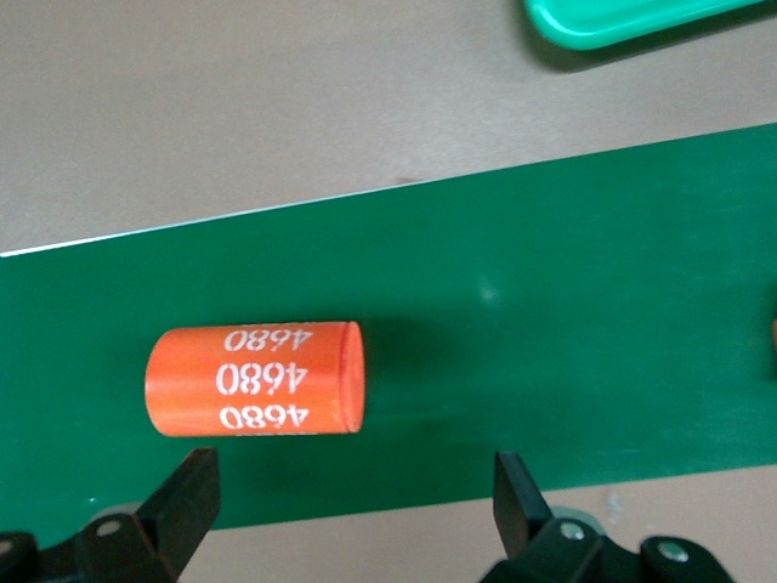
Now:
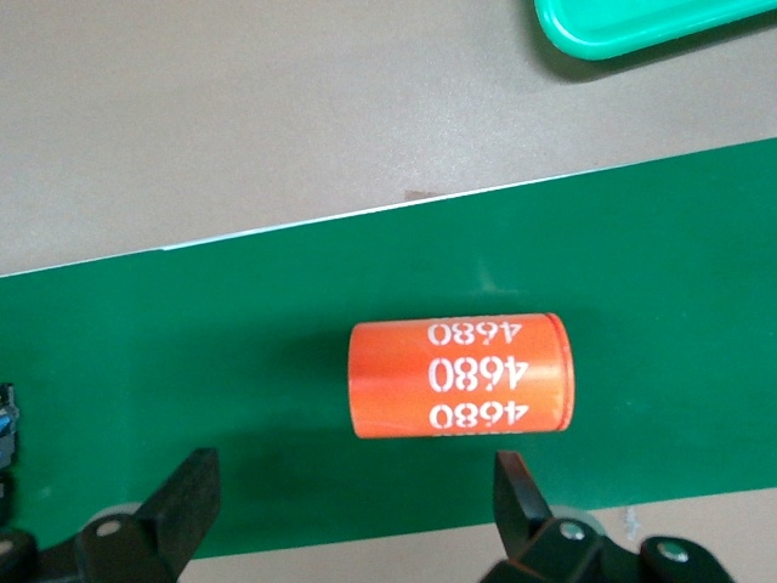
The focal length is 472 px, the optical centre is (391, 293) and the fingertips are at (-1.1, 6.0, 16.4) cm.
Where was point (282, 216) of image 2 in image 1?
[274, 200]
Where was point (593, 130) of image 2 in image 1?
[581, 120]
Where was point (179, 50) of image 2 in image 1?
[174, 35]
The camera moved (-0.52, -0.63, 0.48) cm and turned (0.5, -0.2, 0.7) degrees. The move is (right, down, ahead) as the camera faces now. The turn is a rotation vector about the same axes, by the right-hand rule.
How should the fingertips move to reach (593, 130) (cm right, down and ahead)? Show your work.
In image 1: (581, 120)
Lens distortion: small
Without the rotation = (581, 120) rotated by (-0.5, 0.2, -0.7) degrees = (580, 122)
Disparity in x = 580 - 593 = -13 px
Pixels from centre = 580 - 391 = 189 px
Depth = (focal length * move right - pixels from centre * move ahead) / disparity = (472 * (-0.52) - 189 * 0.48) / (-13) = (-245.44 - 90.72) / (-13) = -336.16 / (-13) = 25.9 cm
Right of the camera = (x - centre x) * depth / focal length = (593 - 391) * 25.9 / 472 = 11.1 cm
Down from the camera = (y - centre y) * depth / focal length = (130 - 293) * 25.9 / 472 = -8.9 cm
From the fingertips = (right, down, depth) - fingertips = (11.1, -8.9, 25.9) - (-1.1, 6.0, 16.4) = (12.2, -14.9, 9.5) cm
Between the fingers? no
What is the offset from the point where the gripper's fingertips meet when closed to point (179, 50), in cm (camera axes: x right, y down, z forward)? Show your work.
In image 1: (174, 35)
Lens distortion: small
Without the rotation = (174, 35) rotated by (-0.5, 0.2, -0.7) degrees = (174, 43)
Disparity in y = 43 - 50 = -7 px, too small to triangulate
Depth by eye ≈ 26.7 cm
Right of the camera ≈ -12.2 cm
Down from the camera ≈ -13.9 cm
From the fingertips = (right, down, depth) - fingertips = (-12.2, -13.9, 26.7) - (-1.1, 6.0, 16.4) = (-11.1, -19.9, 10.3) cm
Between the fingers? no
